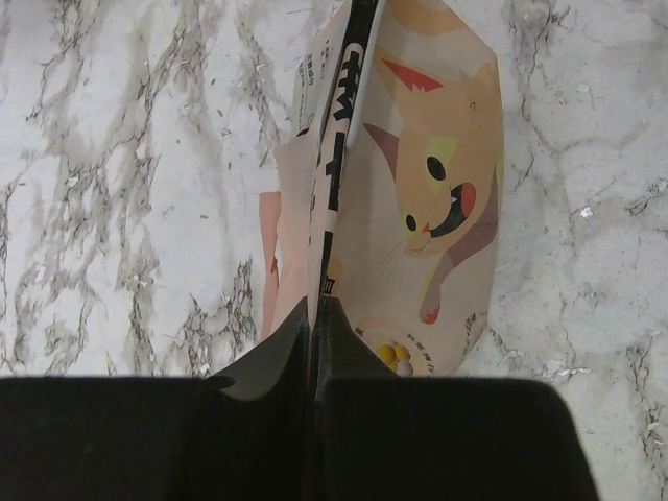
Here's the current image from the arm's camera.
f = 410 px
Operator: How much farther from the camera is pixel [221, 188] than pixel [618, 140]?
Robot: Approximately 63 mm
Operator: How much farther from the camera is pixel [210, 374] than pixel [604, 414]?
Robot: Approximately 63 mm
Operator: does pixel [210, 362] sit further than 680 mm away from the lens
(Y/N)
Robot: N
Operator: Say the depth of pixel [104, 105].
Robot: Approximately 356 mm
Operator: Give me the depth of pixel [232, 256].
Robot: Approximately 315 mm
Operator: Can you estimate how far pixel [221, 188] is from pixel [604, 414]?
Robot: Approximately 306 mm
Operator: I need the actual distance from pixel [618, 140] to pixel [210, 374], not the on-screen one.
Robot: Approximately 326 mm
